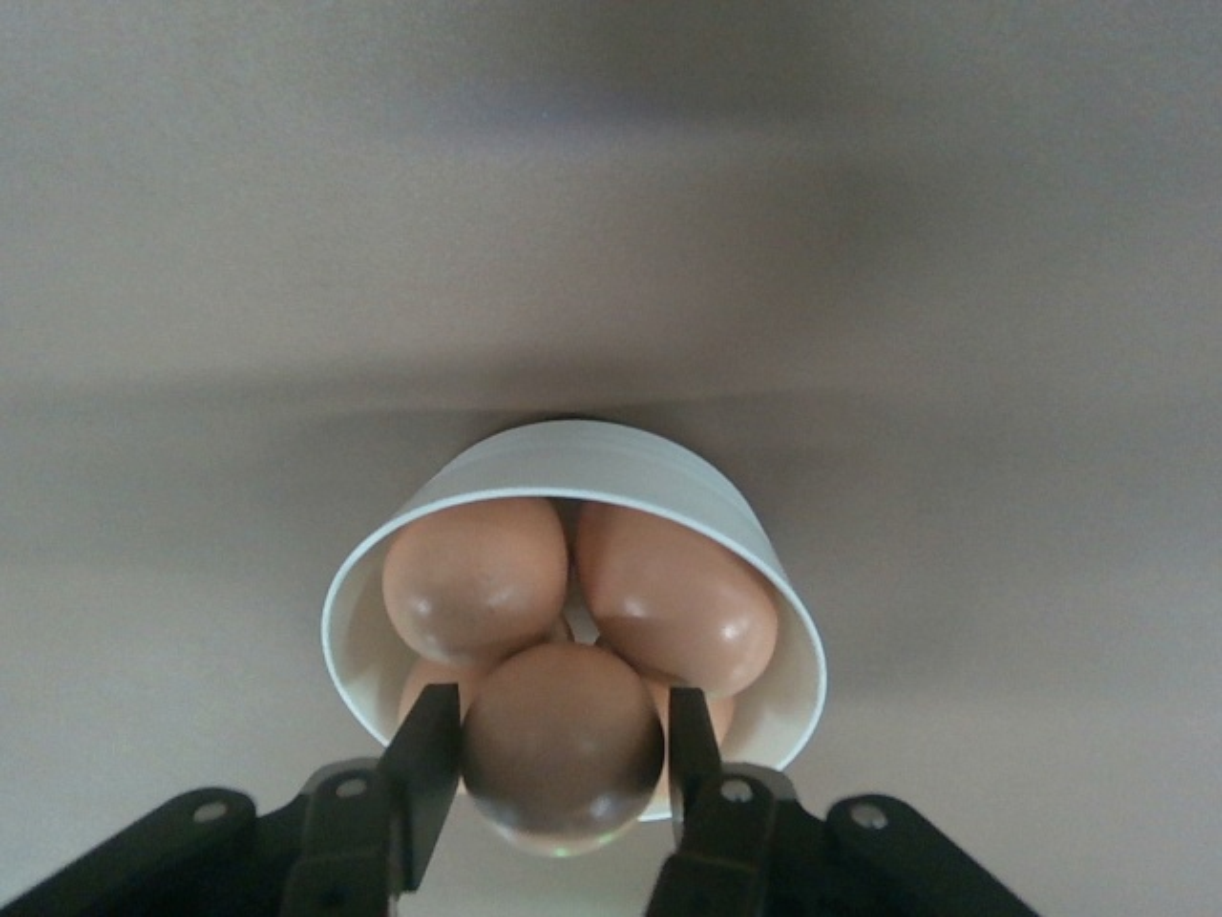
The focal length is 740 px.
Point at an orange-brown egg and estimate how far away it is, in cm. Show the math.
Location: (562, 730)
Endpoints: (563, 644), (563, 854)
Span in the image = 854 - 644 = 210 px
Real span ~ 3.8 cm
Depth = focal length * real span / span in the image = 740 * 3.8 / 210 = 13.4 cm
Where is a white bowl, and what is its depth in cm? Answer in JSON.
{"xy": [566, 459], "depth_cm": 15.8}
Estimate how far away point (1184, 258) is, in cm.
15.4
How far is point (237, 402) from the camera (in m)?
0.196
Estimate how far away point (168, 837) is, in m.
0.103
